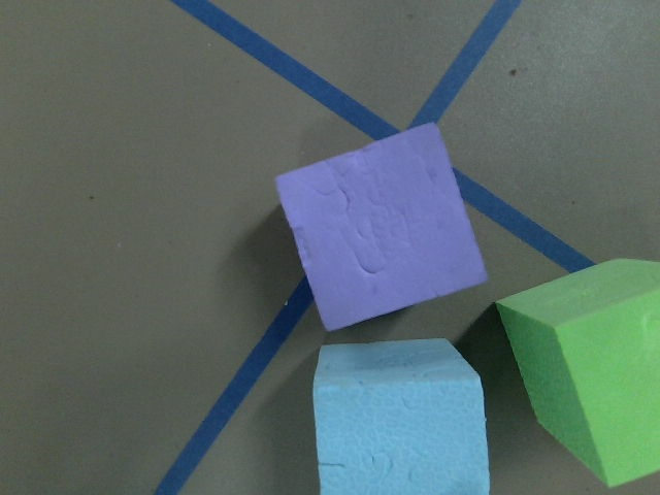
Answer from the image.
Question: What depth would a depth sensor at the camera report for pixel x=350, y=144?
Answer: 22.3 cm.

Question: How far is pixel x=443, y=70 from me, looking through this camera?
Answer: 22.1 cm.

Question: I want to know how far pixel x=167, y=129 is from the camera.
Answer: 22.5 cm.

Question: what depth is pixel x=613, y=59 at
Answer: 21.9 cm.

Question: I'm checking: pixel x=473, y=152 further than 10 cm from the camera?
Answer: Yes.

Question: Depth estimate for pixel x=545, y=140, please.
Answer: 22.1 cm.

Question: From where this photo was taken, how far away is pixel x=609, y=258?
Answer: 22.1 cm.

